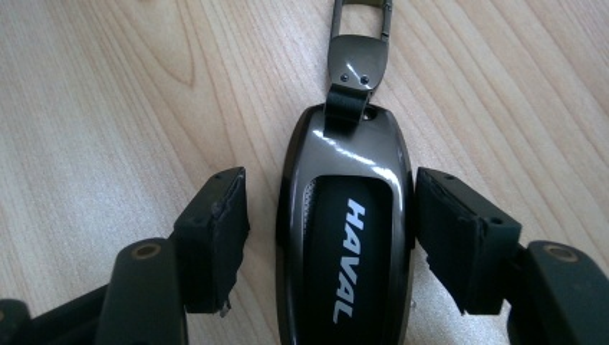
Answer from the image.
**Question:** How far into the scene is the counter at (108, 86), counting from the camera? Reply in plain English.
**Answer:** I'd estimate 11.6 cm.

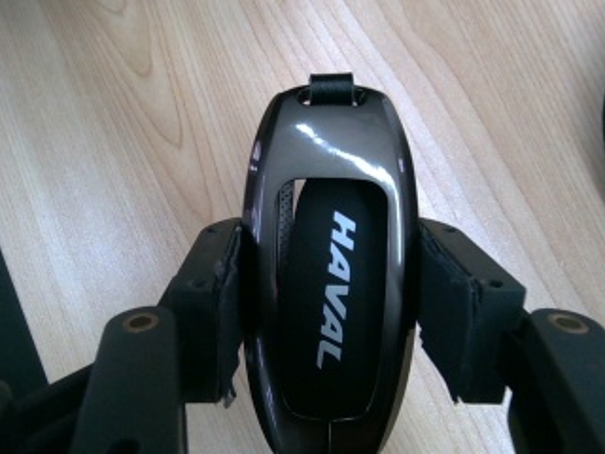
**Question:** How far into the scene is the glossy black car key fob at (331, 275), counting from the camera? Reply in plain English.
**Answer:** I'd estimate 8.2 cm.

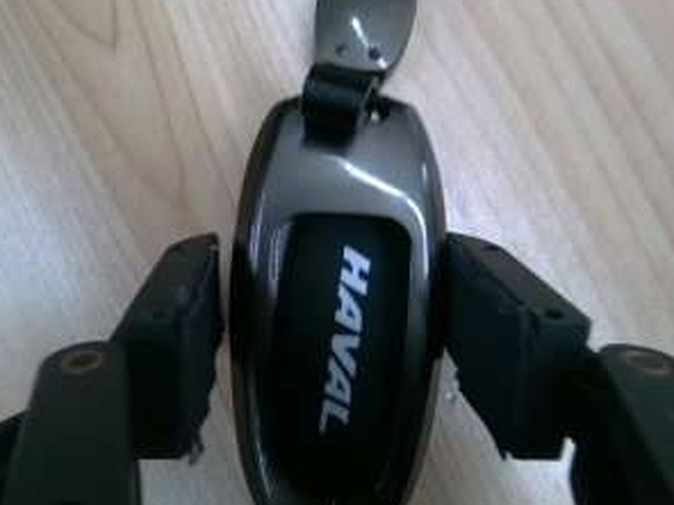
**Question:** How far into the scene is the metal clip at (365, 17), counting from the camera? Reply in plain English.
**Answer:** I'd estimate 10.1 cm.

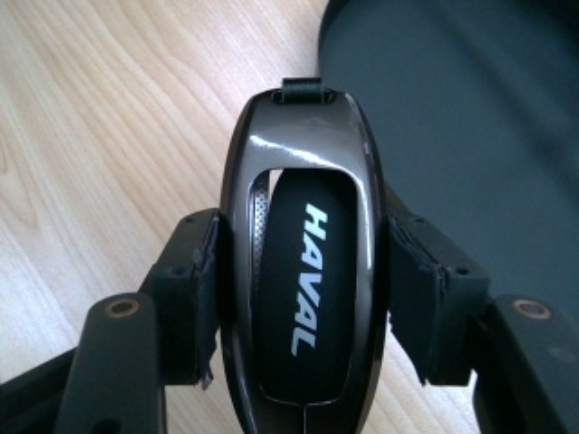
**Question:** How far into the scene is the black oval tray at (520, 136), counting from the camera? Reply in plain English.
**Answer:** I'd estimate 22.3 cm.

